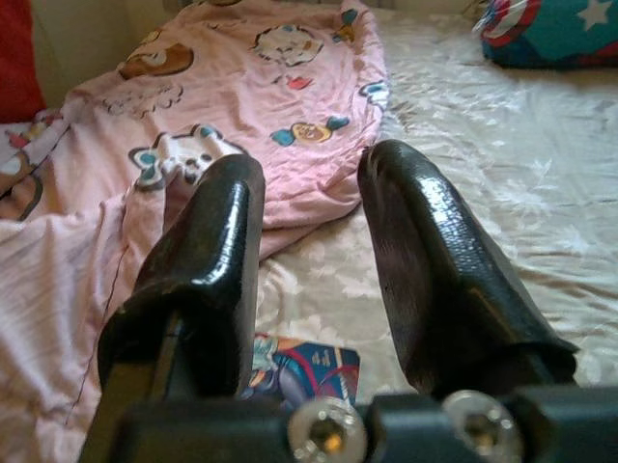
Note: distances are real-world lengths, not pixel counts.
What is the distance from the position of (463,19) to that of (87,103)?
1045 millimetres

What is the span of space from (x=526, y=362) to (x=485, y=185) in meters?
0.608

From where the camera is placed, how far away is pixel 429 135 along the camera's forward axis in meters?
0.715

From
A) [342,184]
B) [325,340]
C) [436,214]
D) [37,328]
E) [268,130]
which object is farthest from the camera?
[268,130]

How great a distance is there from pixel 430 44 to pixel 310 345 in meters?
0.940

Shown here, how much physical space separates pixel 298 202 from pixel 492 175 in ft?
1.132

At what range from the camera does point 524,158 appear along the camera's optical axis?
2.200ft

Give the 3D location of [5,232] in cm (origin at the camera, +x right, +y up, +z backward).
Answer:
(-28.1, 0.0, -35.8)

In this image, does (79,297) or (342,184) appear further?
(342,184)

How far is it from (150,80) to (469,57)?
0.767 m

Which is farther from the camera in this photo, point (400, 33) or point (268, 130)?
point (400, 33)

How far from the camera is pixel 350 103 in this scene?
743 millimetres

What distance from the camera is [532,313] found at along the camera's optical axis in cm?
7.2

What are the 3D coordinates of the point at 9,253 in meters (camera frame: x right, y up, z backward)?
(-0.273, -0.019, -0.353)

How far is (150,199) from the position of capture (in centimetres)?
41.0

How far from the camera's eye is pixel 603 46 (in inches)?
34.13

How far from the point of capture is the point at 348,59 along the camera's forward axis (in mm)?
892

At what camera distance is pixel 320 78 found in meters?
0.820

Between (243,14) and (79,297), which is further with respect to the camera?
(243,14)

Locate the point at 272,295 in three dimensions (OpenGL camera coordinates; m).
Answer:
(-0.041, -0.074, -0.452)

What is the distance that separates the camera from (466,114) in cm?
77.0

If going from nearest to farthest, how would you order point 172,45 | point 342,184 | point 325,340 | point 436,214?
point 436,214 < point 325,340 < point 342,184 < point 172,45
